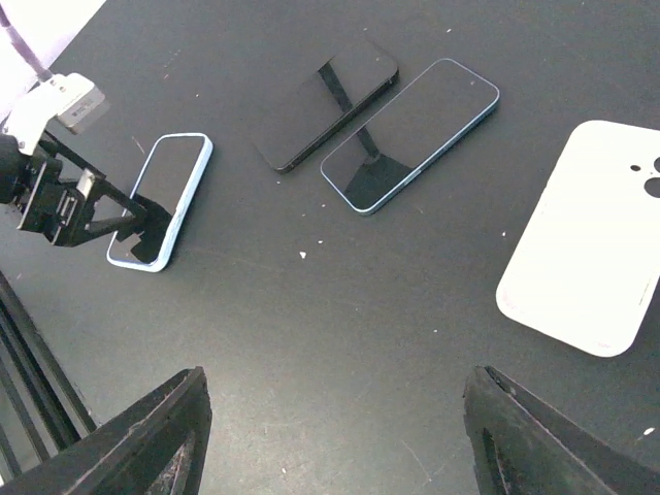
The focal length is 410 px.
If this photo were rotated 90 degrees counterclockwise, would the cream silicone case @ (579, 283) end up nearer the top or bottom?
[A] top [B] bottom
Answer:
[A]
To grab the cream silicone case @ (579, 283), should the gripper move toward the right or left side of the image?
[A] left [B] right
Answer:
[B]
